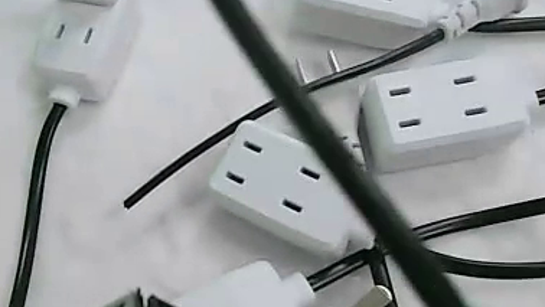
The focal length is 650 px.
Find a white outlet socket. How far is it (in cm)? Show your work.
Position in the image: (449, 111)
Edge pixels: (363, 126), (535, 97)
Size in pixels = √((535 − 363)² + (126 − 97)²) = 174 px
True size ≈ 6.3 cm
Depth = focal length × true size / size in pixels = 650 × 6.3 / 174 = 23.5 cm
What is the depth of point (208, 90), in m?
0.26
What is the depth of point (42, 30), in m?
0.26
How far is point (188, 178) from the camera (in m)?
0.24
